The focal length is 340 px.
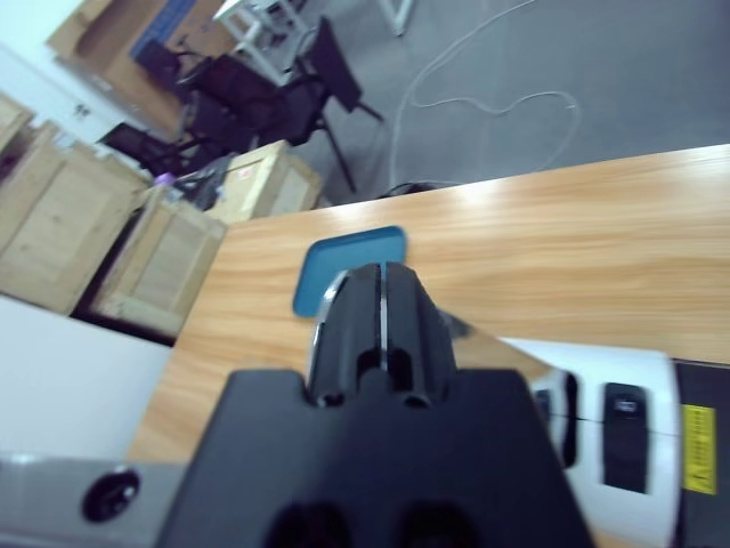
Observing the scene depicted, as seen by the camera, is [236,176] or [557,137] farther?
[236,176]

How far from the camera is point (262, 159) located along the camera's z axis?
4.703 feet

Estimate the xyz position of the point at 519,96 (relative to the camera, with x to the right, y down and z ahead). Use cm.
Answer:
(68.7, -91.3, 159.5)

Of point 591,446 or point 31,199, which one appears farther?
point 31,199

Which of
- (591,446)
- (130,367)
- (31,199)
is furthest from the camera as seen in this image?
(31,199)

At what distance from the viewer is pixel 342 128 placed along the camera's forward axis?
2.303 meters

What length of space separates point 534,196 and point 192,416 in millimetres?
750

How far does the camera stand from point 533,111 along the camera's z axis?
151.7cm

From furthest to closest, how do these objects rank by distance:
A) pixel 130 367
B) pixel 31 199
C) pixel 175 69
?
pixel 175 69 > pixel 31 199 > pixel 130 367

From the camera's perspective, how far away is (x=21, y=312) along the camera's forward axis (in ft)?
2.202

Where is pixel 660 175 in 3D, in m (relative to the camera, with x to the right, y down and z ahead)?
(0.354, -0.141, 0.411)

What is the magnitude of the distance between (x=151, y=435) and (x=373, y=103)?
87.15 inches

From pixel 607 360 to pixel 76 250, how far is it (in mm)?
1258

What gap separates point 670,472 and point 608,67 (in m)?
1.830

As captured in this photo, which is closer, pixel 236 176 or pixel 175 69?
pixel 236 176

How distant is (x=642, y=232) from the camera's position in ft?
1.299

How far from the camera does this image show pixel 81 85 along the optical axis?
288.8cm

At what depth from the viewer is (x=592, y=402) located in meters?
0.174

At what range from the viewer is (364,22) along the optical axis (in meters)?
2.868

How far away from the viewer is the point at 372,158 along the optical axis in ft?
6.515

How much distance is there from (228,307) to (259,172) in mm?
813

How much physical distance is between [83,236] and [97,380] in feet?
1.526

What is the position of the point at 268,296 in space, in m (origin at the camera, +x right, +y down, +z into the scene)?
(-0.227, 0.014, 0.728)
